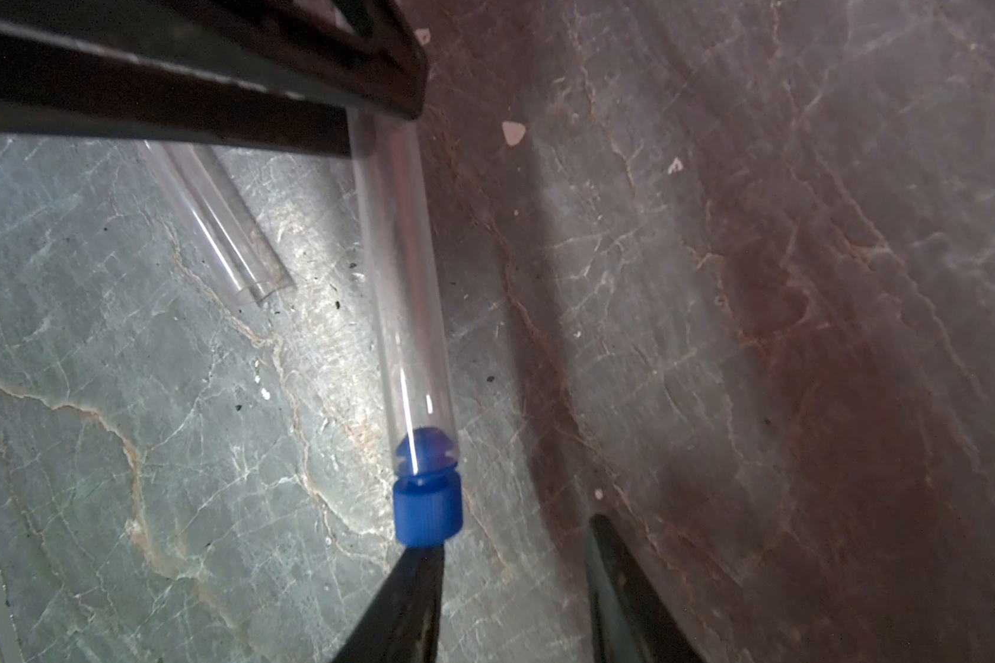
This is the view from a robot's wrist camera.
Compute the distance from the fingertips to the test tube at (383,138). Answer in a sentence. Distance from the claw tips to the test tube at (383,138) is estimated at 3.6 inches.
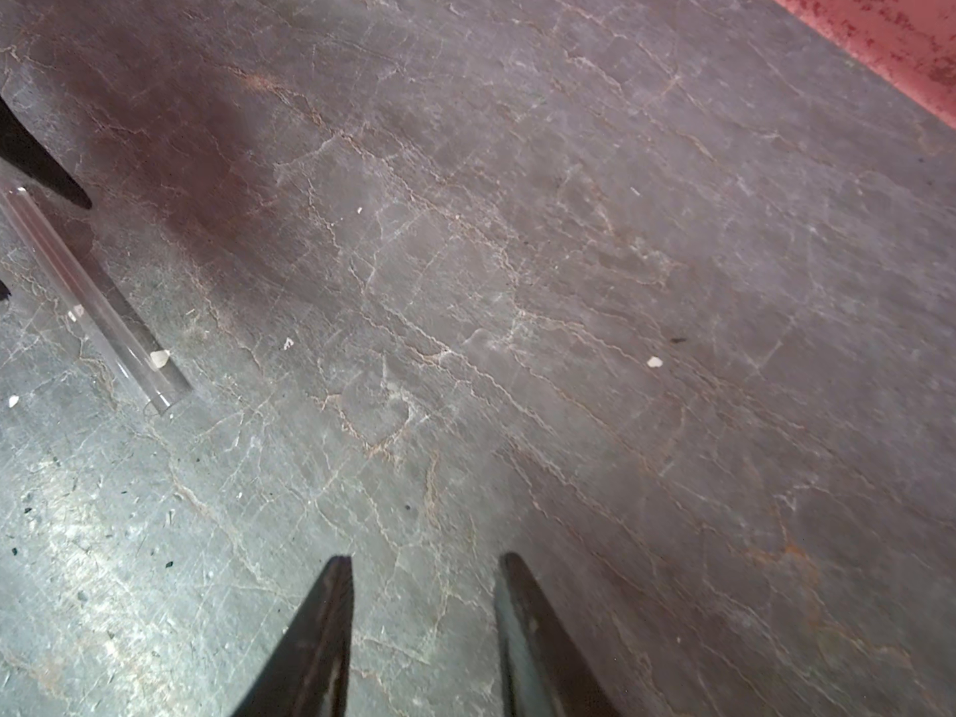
Compute the distance from the fingertips to the test tube at (127,353). Answer in a sentence. Distance from the claw tips to the test tube at (127,353) is estimated at 7.3 inches.
